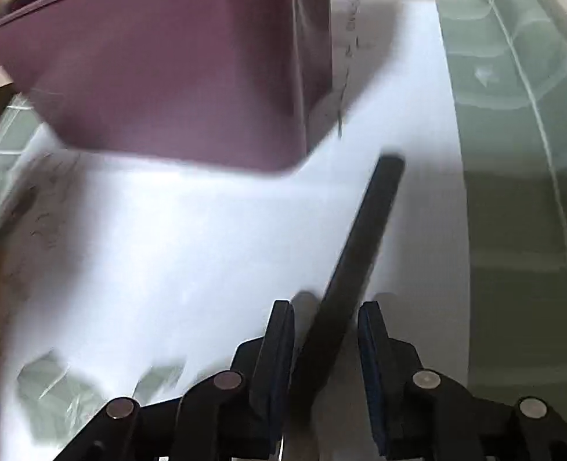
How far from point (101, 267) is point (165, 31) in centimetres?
11.4

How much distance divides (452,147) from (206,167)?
12.3 centimetres

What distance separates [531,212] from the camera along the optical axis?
13.2 centimetres

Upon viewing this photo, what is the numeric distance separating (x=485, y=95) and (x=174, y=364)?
20.8 cm

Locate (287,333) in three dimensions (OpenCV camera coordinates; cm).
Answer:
(0.1, 3.1, 10.3)

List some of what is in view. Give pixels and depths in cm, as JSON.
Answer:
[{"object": "black-handled utensil", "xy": [363, 245], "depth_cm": 14.3}]

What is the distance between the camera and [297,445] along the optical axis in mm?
112

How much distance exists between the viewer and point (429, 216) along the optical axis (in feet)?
0.470

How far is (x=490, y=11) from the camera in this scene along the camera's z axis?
0.189 metres

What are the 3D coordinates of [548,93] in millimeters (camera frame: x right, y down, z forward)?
(138, -73, 140)

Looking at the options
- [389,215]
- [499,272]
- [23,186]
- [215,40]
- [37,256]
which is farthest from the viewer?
[23,186]

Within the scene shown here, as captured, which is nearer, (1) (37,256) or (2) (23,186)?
(1) (37,256)

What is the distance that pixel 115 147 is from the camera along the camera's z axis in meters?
0.187

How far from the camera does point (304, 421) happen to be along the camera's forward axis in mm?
116

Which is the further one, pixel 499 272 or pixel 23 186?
pixel 23 186

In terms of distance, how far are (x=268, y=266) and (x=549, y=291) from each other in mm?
119

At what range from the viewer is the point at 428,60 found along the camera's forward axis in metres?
0.190

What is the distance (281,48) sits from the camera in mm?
109
